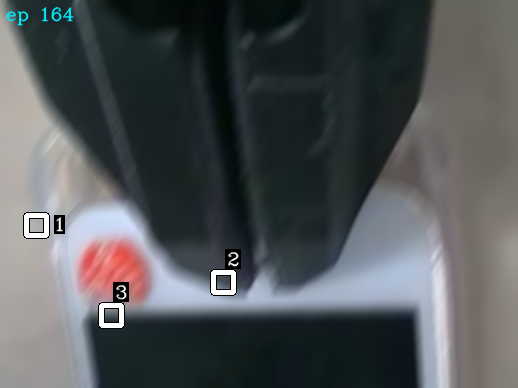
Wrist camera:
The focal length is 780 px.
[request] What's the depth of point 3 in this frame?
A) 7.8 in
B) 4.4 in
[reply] B)
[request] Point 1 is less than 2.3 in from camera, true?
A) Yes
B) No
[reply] B)
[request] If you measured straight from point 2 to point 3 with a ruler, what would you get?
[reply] 0.9 in
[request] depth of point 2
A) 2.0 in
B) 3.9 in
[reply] B)
